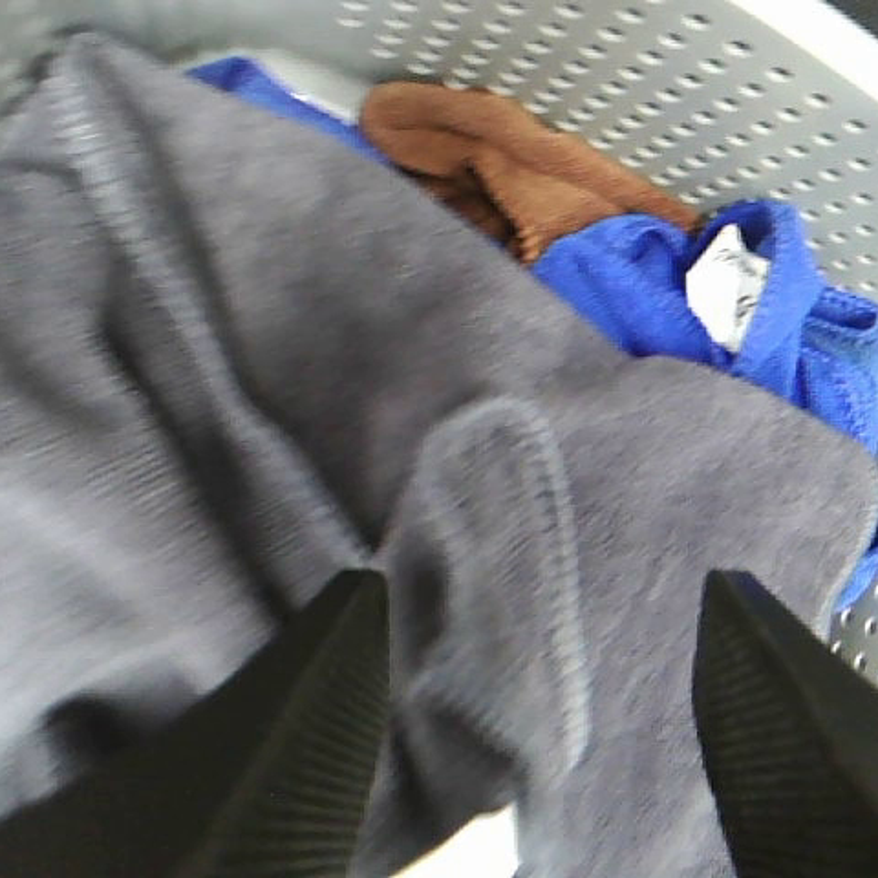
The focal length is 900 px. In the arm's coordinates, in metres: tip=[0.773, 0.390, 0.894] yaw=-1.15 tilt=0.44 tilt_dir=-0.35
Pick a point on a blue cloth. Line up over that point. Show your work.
Blue cloth: at (818, 342)
Where the gripper would land: (448, 544)
Error right in the image ≈ 0.125 m
Error up in the image ≈ 0.042 m
Image right, in the arm's axes = (cos(yaw), sin(yaw)) = (cos(-1.15), sin(-1.15)) = (0.408, -0.913)
Image up, in the arm's axes = (-sin(yaw), cos(yaw)) = (0.913, 0.408)
Move = error right × image right + error up × image up = 0.125 × (0.408, -0.913) + 0.042 × (0.913, 0.408) = (0.089, -0.097) m
Goal = tip + move = (0.773, 0.390) + (0.089, -0.097) = (0.862, 0.293) m
Distance to move = √(0.089² + (-0.097)²) = 0.132 m
Already lined up (within 0.02 m)? 0.132 ≥ 0.02, so no
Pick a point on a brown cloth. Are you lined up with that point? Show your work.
Brown cloth: at (525, 182)
Where the gripper would land: (448, 544)
Error right in the image ≈ 0.036 m
Error up in the image ≈ 0.083 m
Image right, in the arm's axes = (cos(yaw), sin(yaw)) = (cos(-1.15), sin(-1.15)) = (0.408, -0.913)
Image up, in the arm's axes = (-sin(yaw), cos(yaw)) = (0.913, 0.408)
Move = error right × image right + error up × image up = 0.036 × (0.408, -0.913) + 0.083 × (0.913, 0.408) = (0.090, 0.001) m
Goal = tip + move = (0.773, 0.390) + (0.090, 0.001) = (0.863, 0.391) m
Distance to move = √(0.090² + 0.001²) = 0.090 m
Lined up (within 0.02 m)? 0.090 ≥ 0.02, so no
